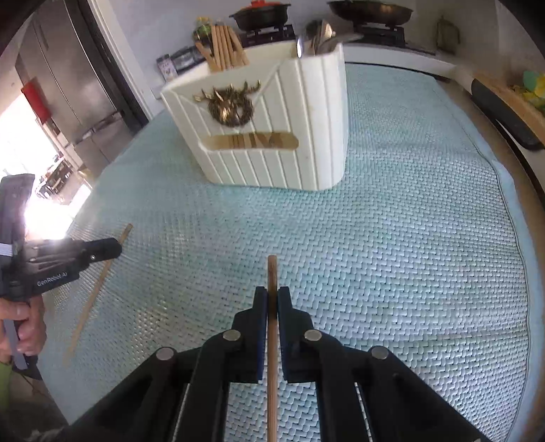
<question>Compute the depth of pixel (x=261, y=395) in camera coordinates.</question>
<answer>The camera is 11.1 centimeters from pixel (x=261, y=395).</answer>
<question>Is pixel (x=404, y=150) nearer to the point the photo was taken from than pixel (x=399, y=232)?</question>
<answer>no</answer>
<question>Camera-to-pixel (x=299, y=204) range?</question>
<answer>Its depth is about 20.0 centimeters.</answer>
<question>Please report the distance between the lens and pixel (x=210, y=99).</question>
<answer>I'd estimate 14.2 centimeters.</answer>
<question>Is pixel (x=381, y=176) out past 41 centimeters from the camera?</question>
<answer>no</answer>
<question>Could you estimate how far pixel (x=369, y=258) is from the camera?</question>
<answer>Maybe 15.3 centimeters.</answer>
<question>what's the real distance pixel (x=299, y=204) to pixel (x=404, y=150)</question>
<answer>~15.1 centimeters</answer>
